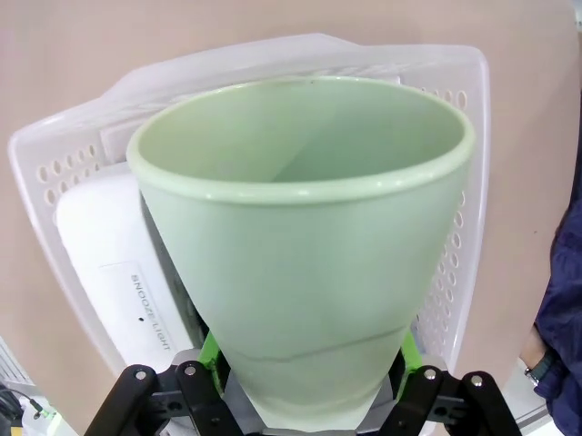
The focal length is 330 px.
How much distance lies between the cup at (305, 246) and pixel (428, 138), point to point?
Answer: Approx. 5.4 cm
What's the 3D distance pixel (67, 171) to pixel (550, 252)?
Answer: Approx. 42.5 cm
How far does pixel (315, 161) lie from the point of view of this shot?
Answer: Approx. 11.4 cm
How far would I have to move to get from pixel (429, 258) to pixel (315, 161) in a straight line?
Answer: Approx. 6.1 cm
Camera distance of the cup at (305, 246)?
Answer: Approx. 5.1 cm
